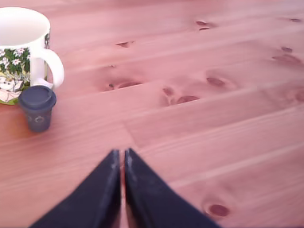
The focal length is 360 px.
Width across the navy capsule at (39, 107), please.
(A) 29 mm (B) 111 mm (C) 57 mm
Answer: A
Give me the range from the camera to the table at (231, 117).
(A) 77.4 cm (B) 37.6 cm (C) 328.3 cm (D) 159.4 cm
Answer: B
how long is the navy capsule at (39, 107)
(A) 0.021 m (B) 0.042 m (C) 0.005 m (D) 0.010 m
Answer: B
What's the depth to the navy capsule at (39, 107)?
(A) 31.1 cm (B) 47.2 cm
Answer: A
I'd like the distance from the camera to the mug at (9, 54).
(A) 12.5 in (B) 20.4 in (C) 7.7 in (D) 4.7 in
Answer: A
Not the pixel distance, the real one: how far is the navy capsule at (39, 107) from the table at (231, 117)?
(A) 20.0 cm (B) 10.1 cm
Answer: A
